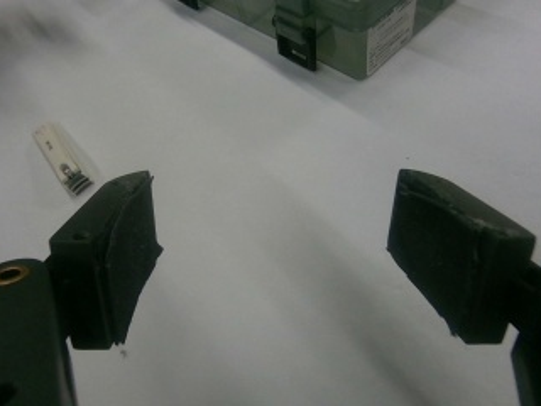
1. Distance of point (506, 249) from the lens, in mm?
72 mm
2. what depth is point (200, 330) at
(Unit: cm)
14.4 cm
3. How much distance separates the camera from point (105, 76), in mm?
250 mm
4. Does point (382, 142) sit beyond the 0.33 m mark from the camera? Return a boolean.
false
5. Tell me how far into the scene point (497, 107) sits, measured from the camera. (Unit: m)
0.168 m
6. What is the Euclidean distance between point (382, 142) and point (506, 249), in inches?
4.2 in
